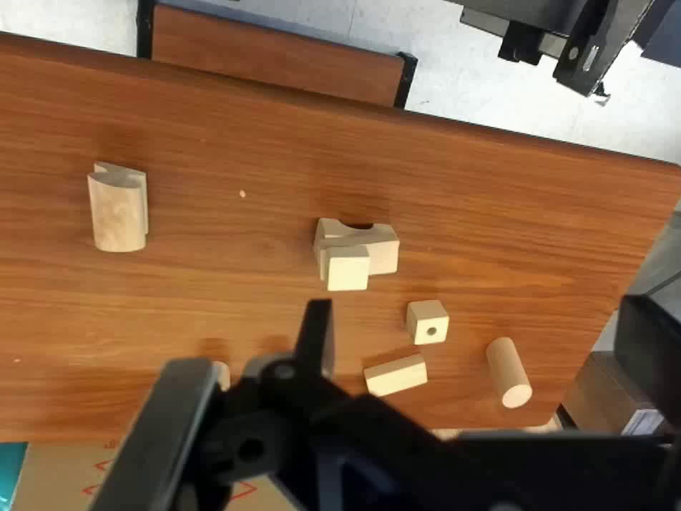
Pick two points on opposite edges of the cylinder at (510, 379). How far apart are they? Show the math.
Actual size: about 6.9 cm
Opposite edges: (495, 340), (520, 405)
Apparent size = sqrt((520 - 495)^2 + (405 - 340)^2) = 70 px
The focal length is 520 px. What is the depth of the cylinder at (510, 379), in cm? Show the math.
Depth = focal length * actual size / apparent size = 520 * 6.9 / 70 = 51.3 cm
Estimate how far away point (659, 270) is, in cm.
175.8
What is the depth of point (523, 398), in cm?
52.0
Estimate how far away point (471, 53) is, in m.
1.219
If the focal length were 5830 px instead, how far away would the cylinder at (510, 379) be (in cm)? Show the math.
Depth = focal length * actual size / apparent size = 5830 * 6.9 / 70 = 574.7 cm
